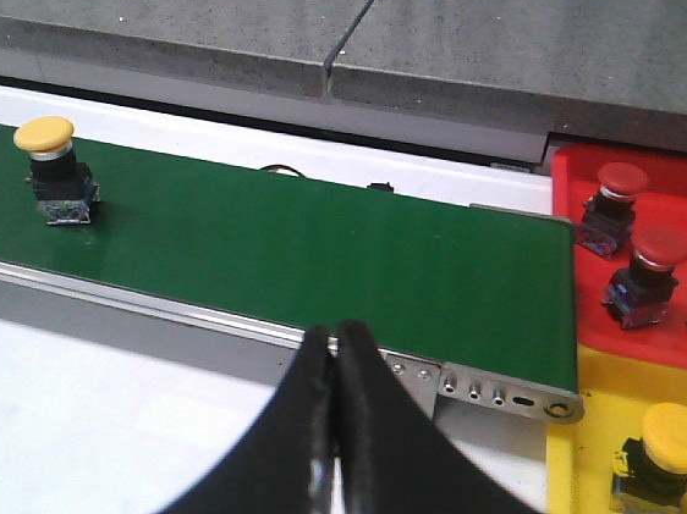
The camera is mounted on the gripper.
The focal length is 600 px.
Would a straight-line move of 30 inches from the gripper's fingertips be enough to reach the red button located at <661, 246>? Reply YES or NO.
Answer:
YES
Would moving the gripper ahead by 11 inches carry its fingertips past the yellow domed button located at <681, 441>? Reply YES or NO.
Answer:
YES
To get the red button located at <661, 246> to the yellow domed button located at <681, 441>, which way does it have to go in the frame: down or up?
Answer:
down
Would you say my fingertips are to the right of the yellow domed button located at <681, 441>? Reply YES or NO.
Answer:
NO
